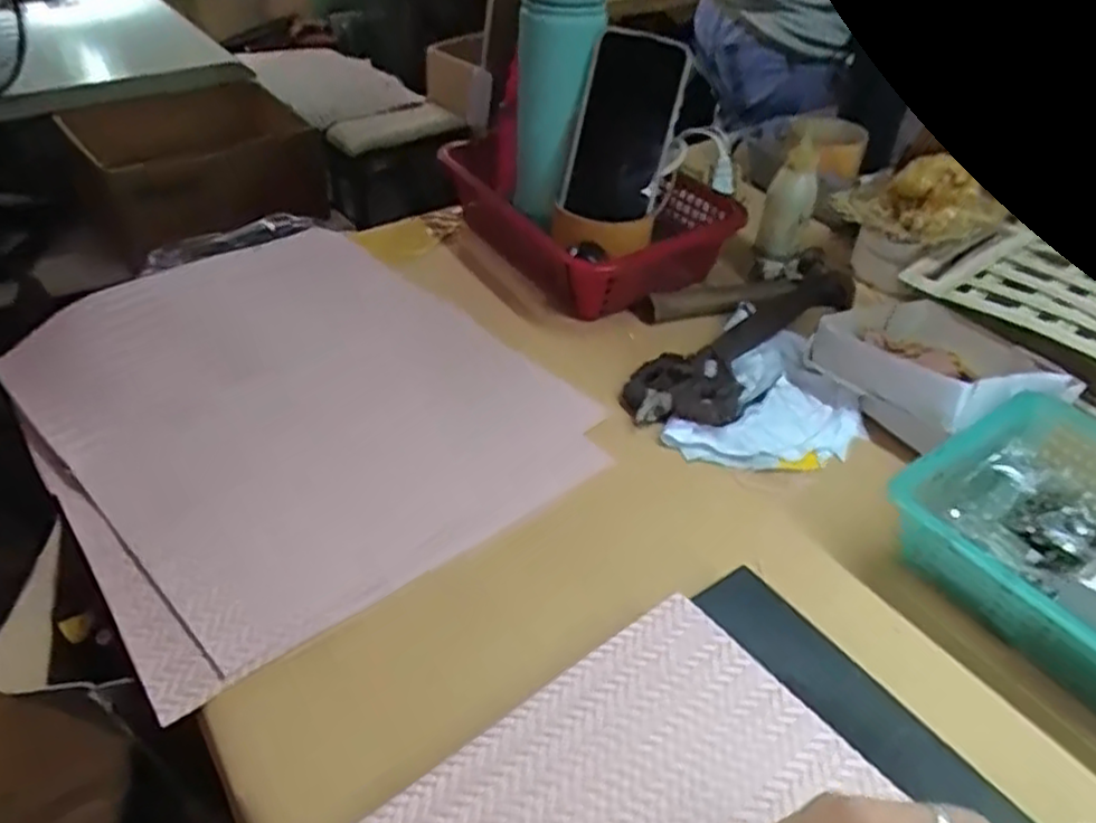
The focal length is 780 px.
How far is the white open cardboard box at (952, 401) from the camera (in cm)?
58.6
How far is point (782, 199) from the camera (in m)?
0.67
